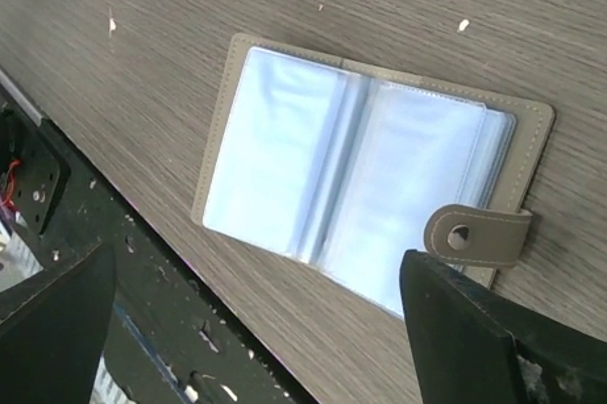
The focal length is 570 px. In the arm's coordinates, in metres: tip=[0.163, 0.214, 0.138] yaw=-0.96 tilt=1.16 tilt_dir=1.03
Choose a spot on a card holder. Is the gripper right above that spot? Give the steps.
Card holder: at (370, 159)
Going straight down, the gripper lands at: (459, 259)
Gap right in the picture ≈ -0.034 m
Gap up in the picture ≈ 0.044 m
Picture right, in the arm's axes = (cos(yaw), sin(yaw)) = (cos(-0.96), sin(-0.96)) = (0.574, -0.819)
Picture up, in the arm's axes = (-sin(yaw), cos(yaw)) = (0.819, 0.574)
Move = gap right × picture right + gap up × picture up = -0.034 × (0.574, -0.819) + 0.044 × (0.819, 0.574) = (0.017, 0.053) m
New position = tip + move = (0.163, 0.214) + (0.017, 0.053) = (0.180, 0.267) m
Length of the move = √(0.017² + 0.053²) = 0.056 m
Lined up (within 0.02 m)? 0.056 ≥ 0.02, so no
